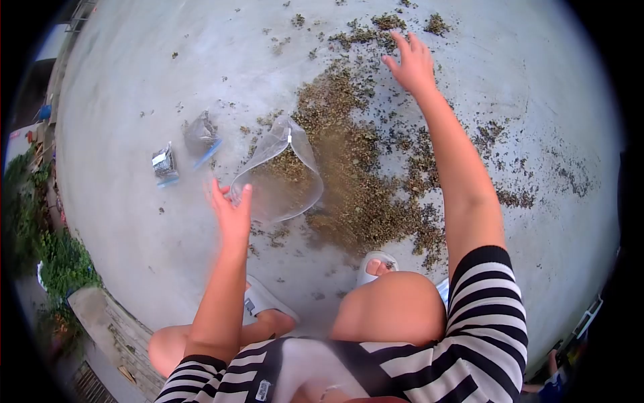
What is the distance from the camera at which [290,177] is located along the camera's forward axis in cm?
44.2

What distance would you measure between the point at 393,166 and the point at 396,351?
426 mm

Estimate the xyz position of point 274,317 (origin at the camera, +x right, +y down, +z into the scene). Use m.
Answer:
(-0.141, 0.381, 0.577)

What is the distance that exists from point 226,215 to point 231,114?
0.321 m

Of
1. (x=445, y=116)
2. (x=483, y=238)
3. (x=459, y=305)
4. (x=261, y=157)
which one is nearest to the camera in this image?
(x=459, y=305)

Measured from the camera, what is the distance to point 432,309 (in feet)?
0.593

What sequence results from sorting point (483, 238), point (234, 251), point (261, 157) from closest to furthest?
point (483, 238)
point (234, 251)
point (261, 157)

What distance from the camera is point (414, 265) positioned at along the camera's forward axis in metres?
0.547

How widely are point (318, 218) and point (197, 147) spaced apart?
0.407 metres

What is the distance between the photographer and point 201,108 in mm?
529

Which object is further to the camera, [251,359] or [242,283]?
[242,283]

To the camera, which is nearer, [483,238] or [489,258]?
[489,258]

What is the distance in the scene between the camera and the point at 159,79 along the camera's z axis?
519mm

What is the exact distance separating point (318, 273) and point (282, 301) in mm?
176

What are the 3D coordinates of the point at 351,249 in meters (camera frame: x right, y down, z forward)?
(0.088, 0.135, 0.542)

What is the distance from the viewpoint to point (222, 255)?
33.3 cm

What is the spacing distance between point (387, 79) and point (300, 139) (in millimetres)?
272

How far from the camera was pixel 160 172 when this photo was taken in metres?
0.541

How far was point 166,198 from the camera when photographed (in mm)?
639

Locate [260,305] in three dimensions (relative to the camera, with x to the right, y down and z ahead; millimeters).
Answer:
(-196, 356, 609)

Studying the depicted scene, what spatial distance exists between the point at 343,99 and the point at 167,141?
61.3 cm

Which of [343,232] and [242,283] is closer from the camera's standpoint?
[242,283]

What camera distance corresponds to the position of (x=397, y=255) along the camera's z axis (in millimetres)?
546
